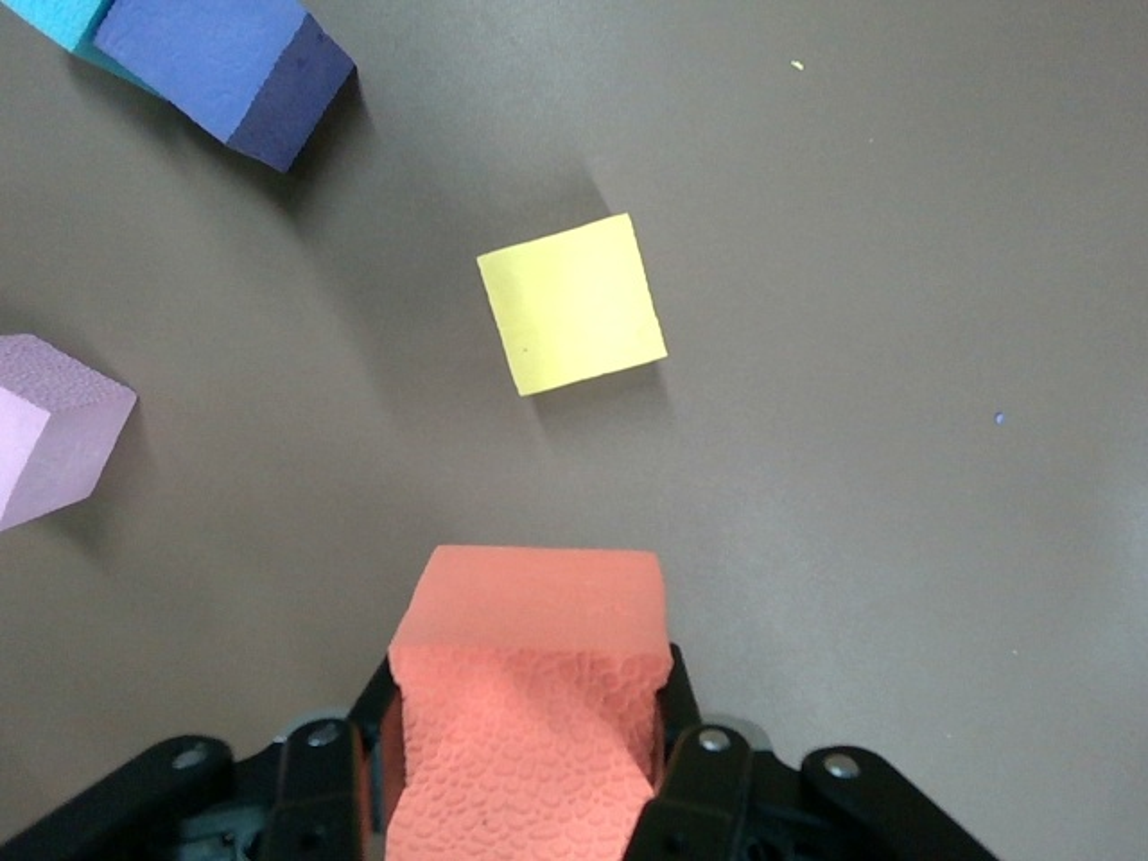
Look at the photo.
Q: Treating the picture as a map oriented with south at the top, which is further south: the yellow block at pixel column 571, row 304 or the pale pink block at pixel column 531, row 662?
A: The yellow block
Q: If a waterline drawn on the image rose steadily from its bottom edge, which of the yellow block at pixel column 571, row 304 or the pale pink block at pixel column 531, row 662 would it reach first?
A: The pale pink block
Q: In a depth visualization where nearer surfaces are drawn brighter, which would appear brighter, the pale pink block at pixel column 531, row 662 or the yellow block at pixel column 571, row 304?
A: The pale pink block
